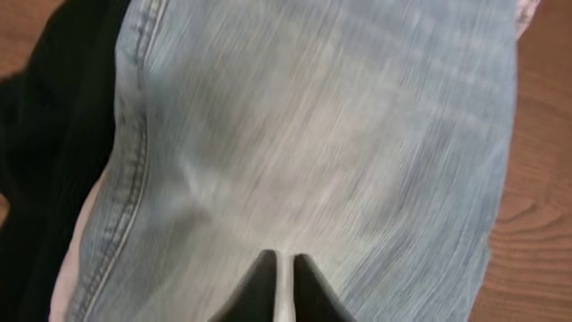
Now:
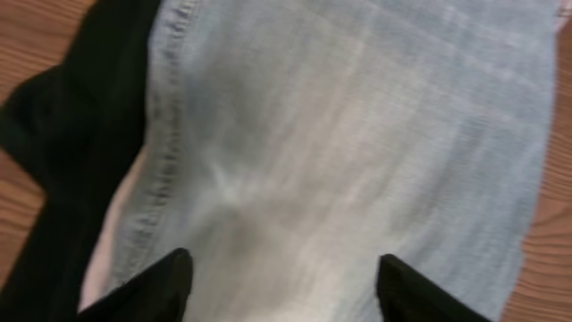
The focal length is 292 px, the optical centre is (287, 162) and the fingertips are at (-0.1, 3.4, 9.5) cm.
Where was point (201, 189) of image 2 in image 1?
[171, 196]
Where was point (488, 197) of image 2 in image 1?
[455, 196]
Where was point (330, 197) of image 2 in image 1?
[301, 199]
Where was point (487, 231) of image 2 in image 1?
[455, 229]
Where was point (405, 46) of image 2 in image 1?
[373, 51]
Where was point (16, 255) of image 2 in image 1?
out of view
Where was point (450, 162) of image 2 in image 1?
[418, 163]
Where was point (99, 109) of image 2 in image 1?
[66, 116]
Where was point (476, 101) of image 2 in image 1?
[443, 103]
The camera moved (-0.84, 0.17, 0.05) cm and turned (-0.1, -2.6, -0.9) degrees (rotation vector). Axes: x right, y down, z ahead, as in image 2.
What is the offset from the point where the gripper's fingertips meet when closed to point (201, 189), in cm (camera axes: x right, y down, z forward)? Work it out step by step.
In image 1: (171, 196)
Lens distortion: small
Without the rotation = (171, 196) rotated by (0.1, 2.6, 0.9) degrees = (186, 193)
Parallax in x = 186 - 201 = -15 px
Pixels from centre = 186 - 287 = -101 px
Depth = (focal length × move right - pixels from centre × move ahead) / parallax = (292 × (-0.84) - (-101) × 0.05) / (-15) = (-245.28 - (-5.05)) / (-15) = -240.23 / (-15) = 16.0 cm
Right of the camera = (x - centre x) × depth / focal length = (201 - 287) × 16.0 / 292 = -4.7 cm
Down from the camera = (y - centre y) × depth / focal length = (189 - 162) × 16.0 / 292 = 1.5 cm
Offset = (right, down, depth) - fingertips = (-4.7, 1.5, 16.0) - (-0.1, 3.4, 9.5) = (-4.6, -1.9, 6.5) cm
Is that point where the fingertips would close? no
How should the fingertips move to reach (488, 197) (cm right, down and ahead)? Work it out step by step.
In image 1: (455, 196)
Lens distortion: small
Without the rotation = (455, 196) rotated by (0.1, 2.6, 0.9) degrees = (473, 199)
Parallax in x = 473 - 488 = -15 px
Pixels from centre = 473 - 287 = 186 px
Depth = (focal length × move right - pixels from centre × move ahead) / parallax = (292 × (-0.84) - 186 × 0.05) / (-15) = (-245.28 - 9.3) / (-15) = -254.58 / (-15) = 17.0 cm
Right of the camera ≈ 11.9 cm
Down from the camera ≈ 2.1 cm
Offset = (right, down, depth) - fingertips = (11.9, 2.1, 17.0) - (-0.1, 3.4, 9.5) = (12.0, -1.3, 7.5) cm
Is that point where the fingertips would close? no
